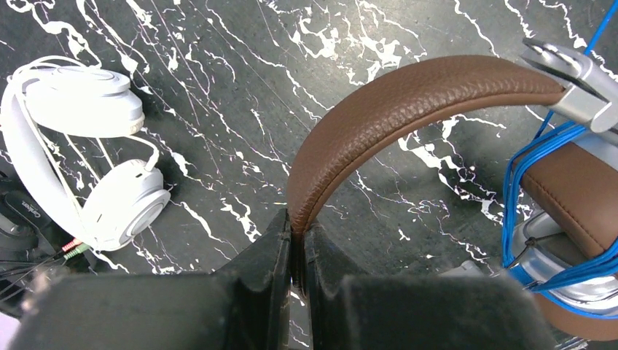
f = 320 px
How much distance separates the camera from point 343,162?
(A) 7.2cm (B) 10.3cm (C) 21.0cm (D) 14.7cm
(B)
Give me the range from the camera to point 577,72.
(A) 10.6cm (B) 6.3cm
(A)
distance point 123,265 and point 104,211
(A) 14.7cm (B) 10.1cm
(A)
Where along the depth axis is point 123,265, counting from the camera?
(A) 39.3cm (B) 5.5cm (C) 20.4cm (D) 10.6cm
(A)
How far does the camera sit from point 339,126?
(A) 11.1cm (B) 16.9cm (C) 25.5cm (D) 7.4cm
(A)
